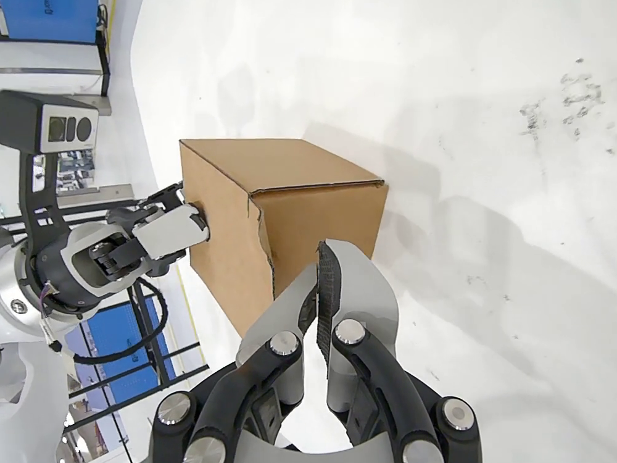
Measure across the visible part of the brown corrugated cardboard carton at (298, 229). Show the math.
Real size ≈ 9.3 cm
Endpoints: (210, 237), (380, 222)
Apparent size = sqrt((380 - 210)^2 + (237 - 222)^2) = 171 px
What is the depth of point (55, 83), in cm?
336.8
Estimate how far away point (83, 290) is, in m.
0.203
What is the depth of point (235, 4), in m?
0.218
